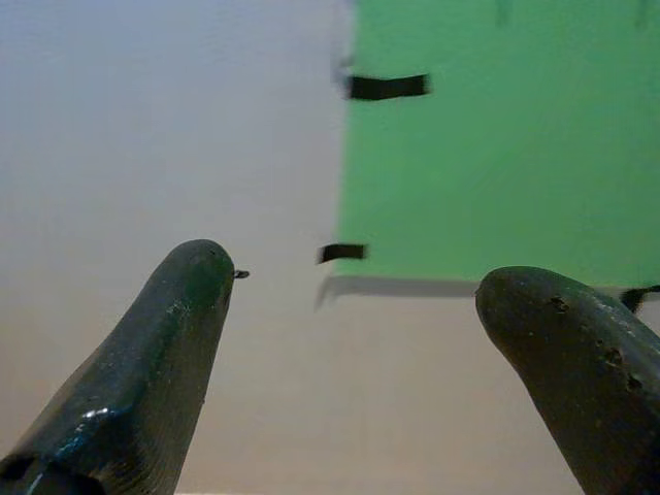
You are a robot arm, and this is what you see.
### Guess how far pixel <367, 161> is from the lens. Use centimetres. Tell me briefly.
From where the picture was taken, pixel <367, 161> is about 35.6 cm away.

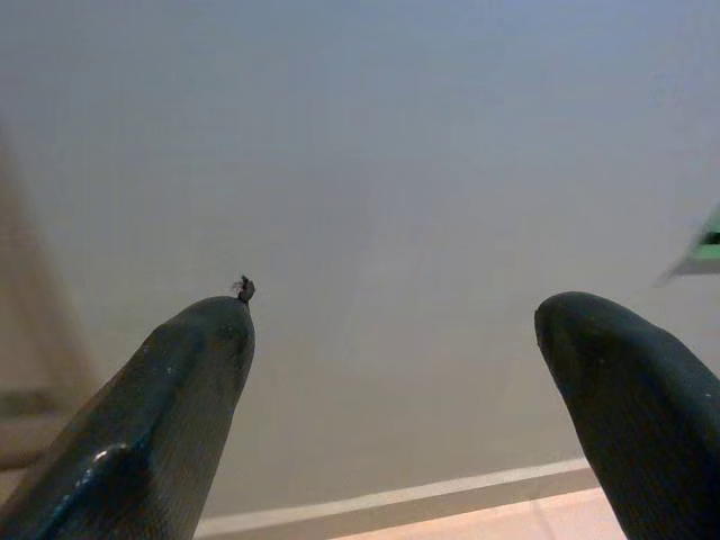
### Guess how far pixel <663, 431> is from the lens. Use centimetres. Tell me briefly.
From where the picture was taken, pixel <663, 431> is about 6.3 cm away.

